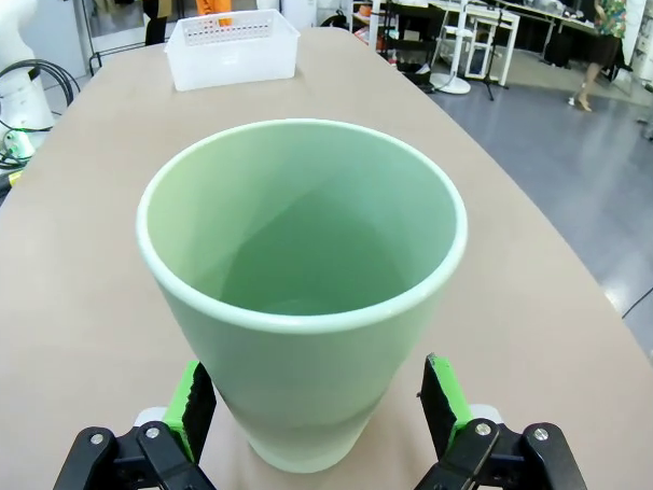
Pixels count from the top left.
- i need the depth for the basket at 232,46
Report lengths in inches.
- The distance from the camera to the basket at 232,46 is 20.8 in.
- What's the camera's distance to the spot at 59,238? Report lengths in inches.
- The spot at 59,238 appears at a camera distance of 12.5 in.
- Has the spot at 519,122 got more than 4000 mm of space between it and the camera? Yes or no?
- No
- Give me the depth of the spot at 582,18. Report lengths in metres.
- Looking through the camera, the spot at 582,18 is about 3.798 m away.
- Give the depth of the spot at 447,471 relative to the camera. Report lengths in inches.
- The distance between the lens and the spot at 447,471 is 3.3 in.
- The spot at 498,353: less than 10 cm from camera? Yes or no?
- No
